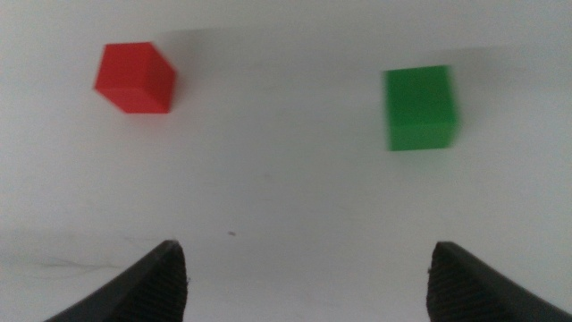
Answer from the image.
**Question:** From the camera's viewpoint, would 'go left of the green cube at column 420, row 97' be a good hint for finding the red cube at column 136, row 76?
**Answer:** yes

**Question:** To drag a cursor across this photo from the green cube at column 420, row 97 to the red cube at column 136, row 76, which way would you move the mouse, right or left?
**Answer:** left

